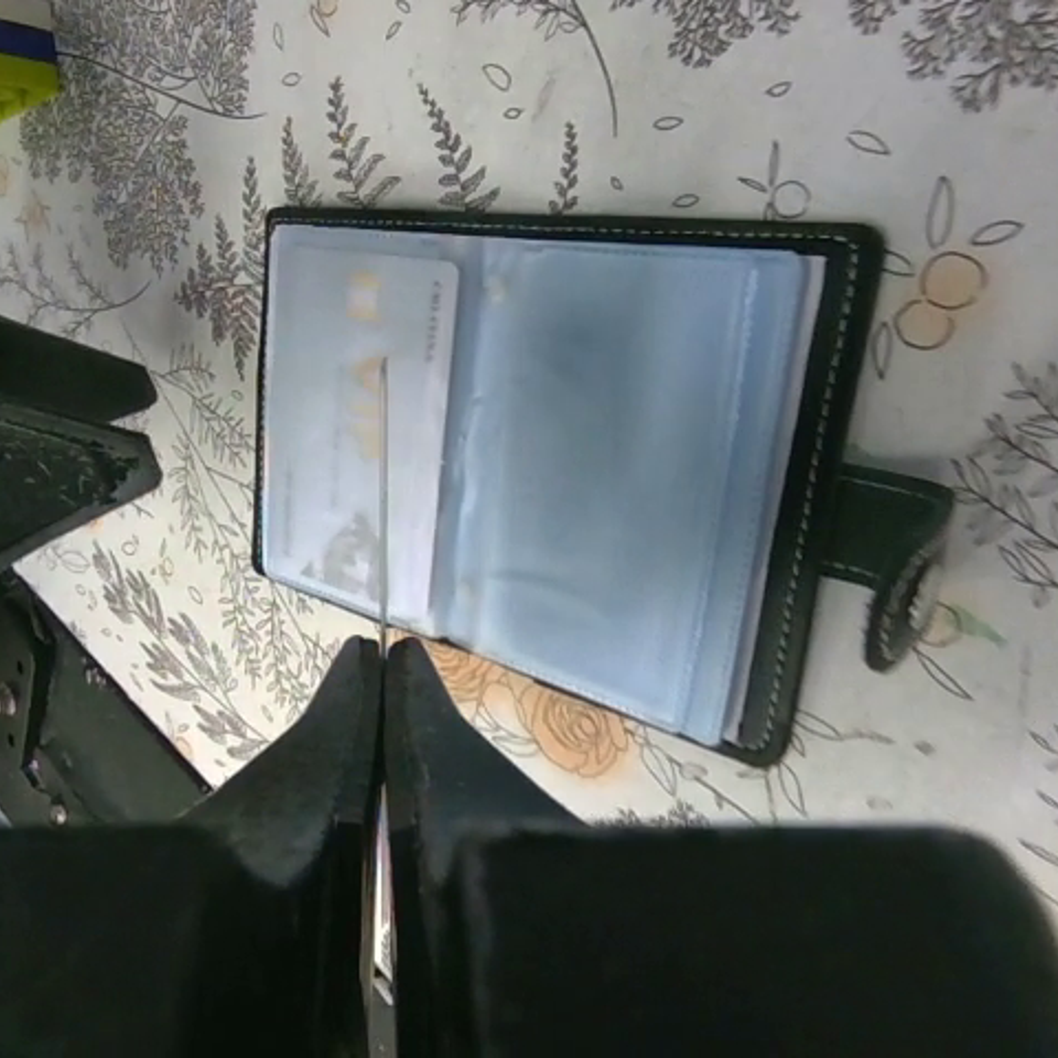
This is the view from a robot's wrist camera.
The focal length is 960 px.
> the card holder, width
Roughly is fine.
10 cm
> How far away from the viewer does the card holder sit? Roughly is fine.
20 cm
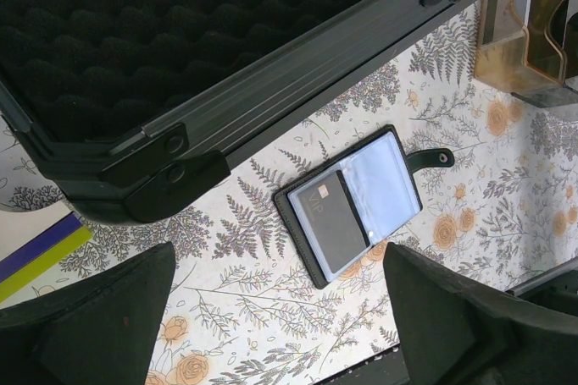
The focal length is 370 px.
> How far away from the viewer does the card holder at pixel column 351, row 202 sit? Roughly is fine.
35 cm
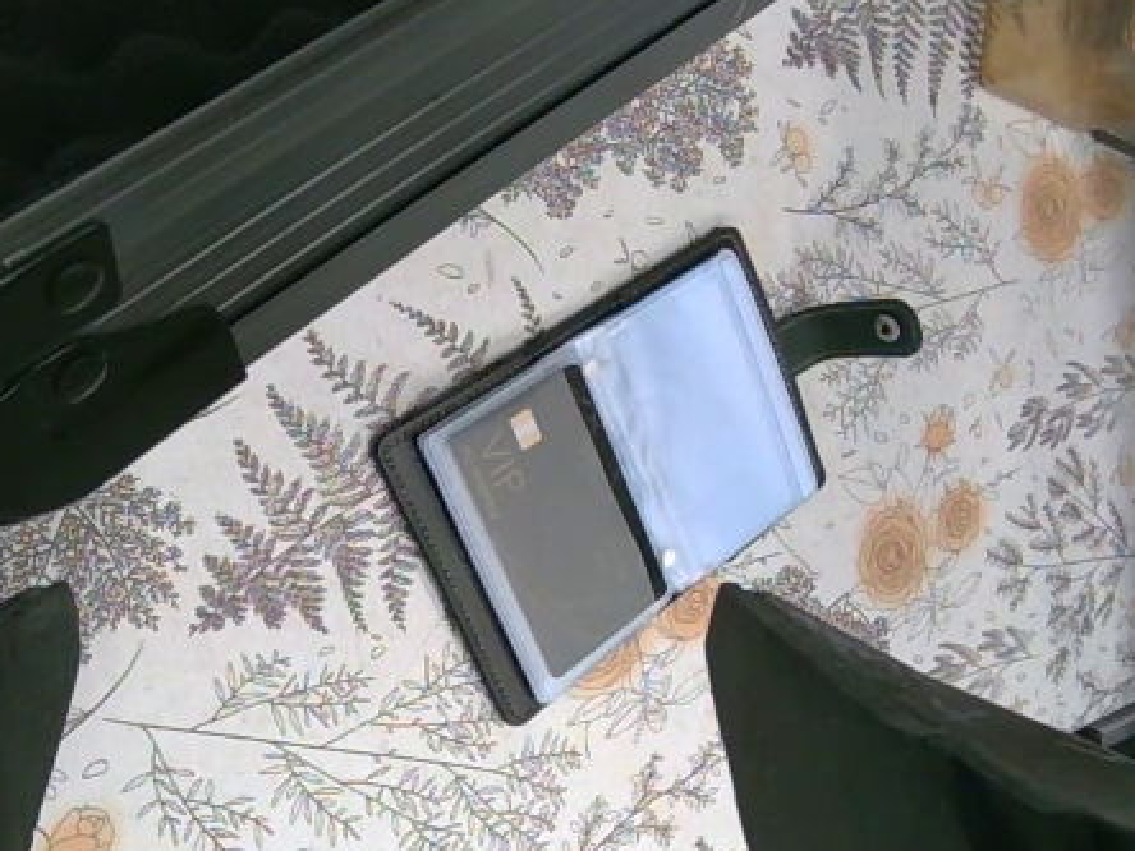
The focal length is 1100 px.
> How far away from the viewer does the black VIP card sit? Roughly is fine.
34 cm
